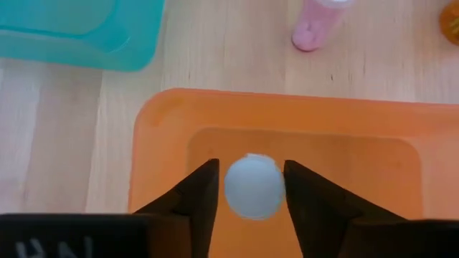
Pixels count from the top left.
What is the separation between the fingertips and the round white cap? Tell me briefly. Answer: Looks like 0.5 inches.
